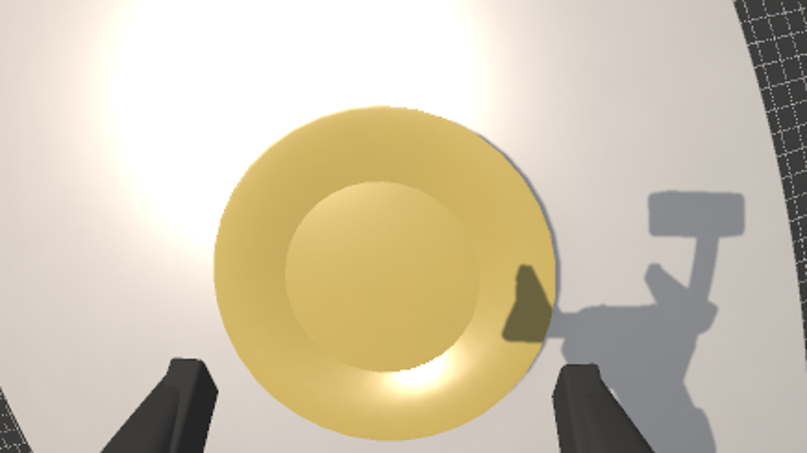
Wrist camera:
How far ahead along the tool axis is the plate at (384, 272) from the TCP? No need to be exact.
22 centimetres.
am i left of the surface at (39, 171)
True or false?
False.
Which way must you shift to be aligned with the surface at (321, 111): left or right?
Left.
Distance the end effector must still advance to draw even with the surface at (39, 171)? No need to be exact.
27 centimetres.
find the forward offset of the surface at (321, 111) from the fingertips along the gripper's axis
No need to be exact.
28 centimetres.
